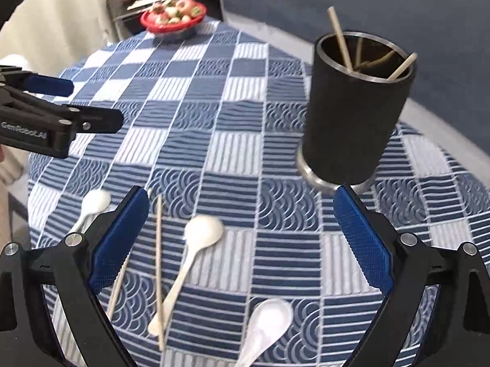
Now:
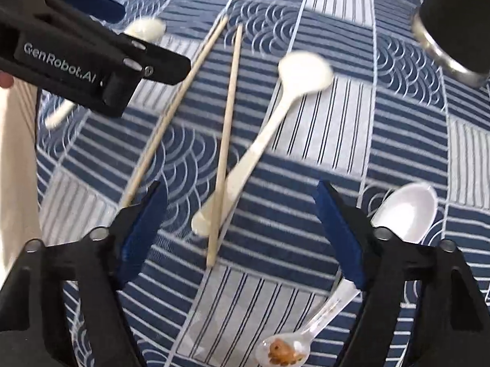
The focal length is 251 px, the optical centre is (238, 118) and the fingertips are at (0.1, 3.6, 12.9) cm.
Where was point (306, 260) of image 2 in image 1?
[219, 344]
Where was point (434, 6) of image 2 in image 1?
[309, 146]
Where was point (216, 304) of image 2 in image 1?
out of view
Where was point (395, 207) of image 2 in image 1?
[263, 312]
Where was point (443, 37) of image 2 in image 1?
[320, 169]
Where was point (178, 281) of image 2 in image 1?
[147, 360]
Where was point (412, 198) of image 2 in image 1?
[275, 306]
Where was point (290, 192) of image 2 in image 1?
[202, 307]
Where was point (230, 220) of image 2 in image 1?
[169, 325]
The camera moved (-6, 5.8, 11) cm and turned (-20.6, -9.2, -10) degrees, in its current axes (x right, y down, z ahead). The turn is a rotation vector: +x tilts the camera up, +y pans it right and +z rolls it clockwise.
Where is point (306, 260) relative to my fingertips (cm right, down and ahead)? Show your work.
Match in image 1: (219, 344)
Lens distortion: too large to triangulate
Depth: about 13.0 cm
Right of the camera: about 4.1 cm
Down from the camera: about 8.6 cm
From the fingertips = (right, down, depth) - fingertips = (4.1, 8.6, 13.0) - (0.1, 3.6, 12.9) = (4.0, 5.0, 0.1) cm
Between the fingers? no
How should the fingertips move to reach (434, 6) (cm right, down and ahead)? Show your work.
Match in image 1: (309, 146)
Lens distortion: too large to triangulate
Depth: about 17.2 cm
Right of the camera: about 19.3 cm
Down from the camera: about -11.1 cm
From the fingertips = (right, down, depth) - fingertips = (19.3, -11.1, 17.2) - (0.1, 3.6, 12.9) = (19.2, -14.7, 4.3) cm
Between the fingers? no
